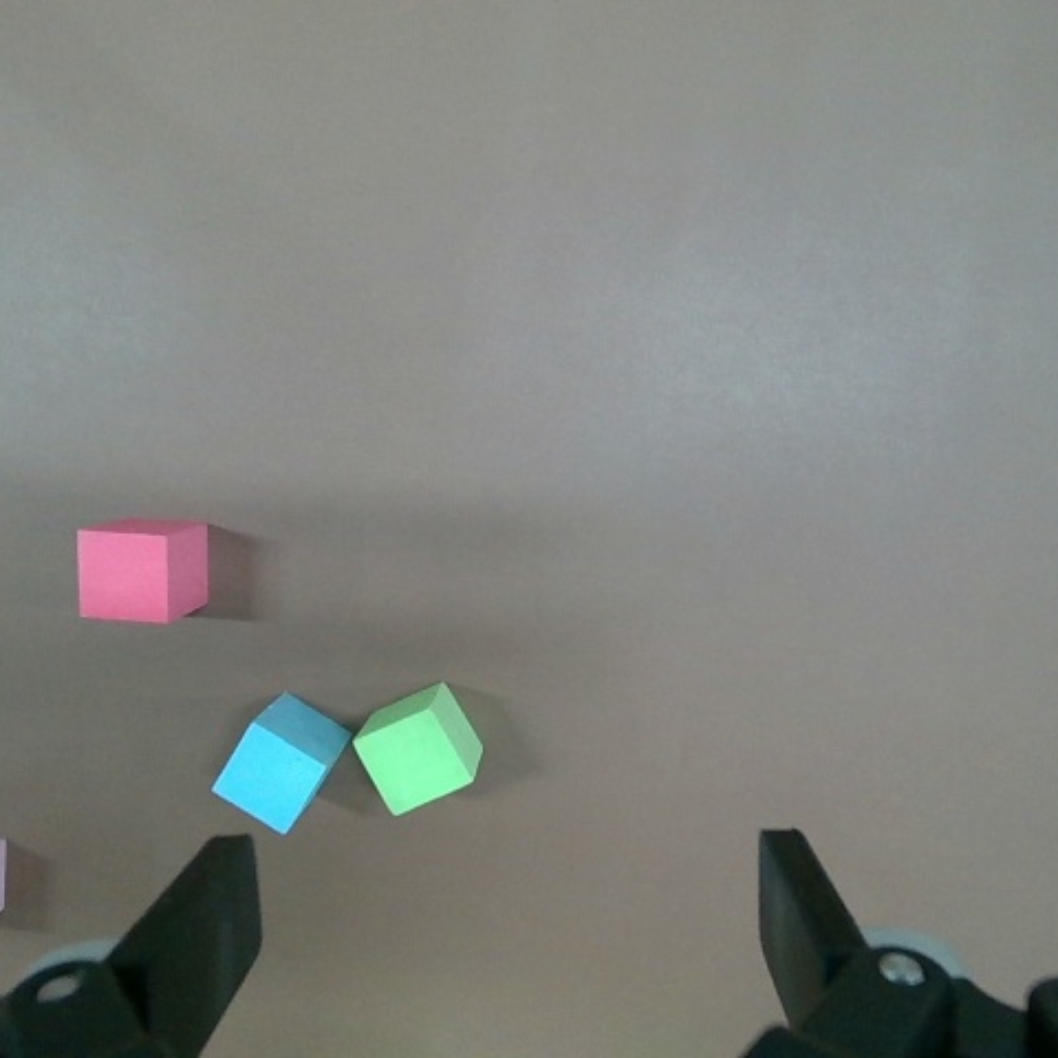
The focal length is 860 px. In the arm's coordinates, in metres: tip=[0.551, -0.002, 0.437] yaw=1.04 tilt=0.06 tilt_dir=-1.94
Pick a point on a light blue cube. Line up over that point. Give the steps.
Light blue cube: at (289, 748)
Spot straight below the gripper: (583, 538)
Error right in the picture ≈ -0.194 m
Error up in the picture ≈ -0.131 m
Picture right, in the arm's axes = (cos(yaw), sin(yaw)) = (cos(1.04), sin(1.04)) = (0.506, 0.862)
Picture up, in the arm's axes = (-sin(yaw), cos(yaw)) = (-0.862, 0.506)
Move = error right × picture right + error up × picture up = -0.194 × (0.506, 0.862) + (-0.131) × (-0.862, 0.506) = (0.015, -0.234) m
Target = tip + move = (0.551, -0.002) + (0.015, -0.234) = (0.566, -0.236) m
Length of the move = √(0.015² + (-0.234)²) = 0.234 m
Lined up already (within 0.02 m)? 0.234 ≥ 0.02, so no
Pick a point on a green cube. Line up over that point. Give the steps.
Green cube: at (417, 748)
Spot straight below the gripper: (583, 538)
Error right in the picture ≈ -0.109 m
Error up in the picture ≈ -0.131 m
Picture right, in the arm's axes = (cos(yaw), sin(yaw)) = (cos(1.04), sin(1.04)) = (0.506, 0.862)
Picture up, in the arm's axes = (-sin(yaw), cos(yaw)) = (-0.862, 0.506)
Move = error right × picture right + error up × picture up = -0.109 × (0.506, 0.862) + (-0.131) × (-0.862, 0.506) = (0.058, -0.160) m
Target = tip + move = (0.551, -0.002) + (0.058, -0.160) = (0.609, -0.162) m
Length of the move = √(0.058² + (-0.160)²) = 0.170 m
Lined up already (within 0.02 m)? 0.170 ≥ 0.02, so no
